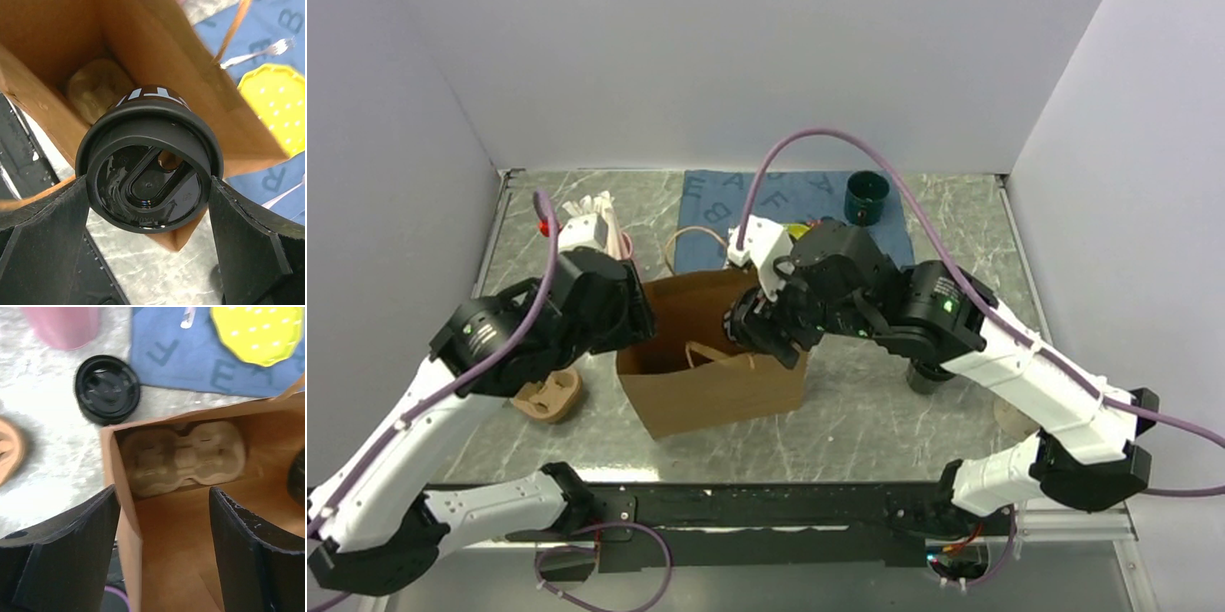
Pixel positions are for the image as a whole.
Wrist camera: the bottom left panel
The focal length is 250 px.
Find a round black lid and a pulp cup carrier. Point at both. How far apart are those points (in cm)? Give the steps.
Round black lid: at (107, 388), depth ≈ 34.7 cm
Pulp cup carrier: at (185, 456), depth ≈ 41.8 cm
Difference in the image plane ≈ 14.6 cm
Depth difference = 41.8 − 34.7 = 7.1 cm
Distance = √(difference in the image plane² + depth difference²) = √(14.6² + 7.1²) = 16.2 cm
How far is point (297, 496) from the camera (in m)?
0.212
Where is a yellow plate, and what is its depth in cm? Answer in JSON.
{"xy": [258, 332], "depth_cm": 47.2}
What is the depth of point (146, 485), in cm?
39.6
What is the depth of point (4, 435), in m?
0.334
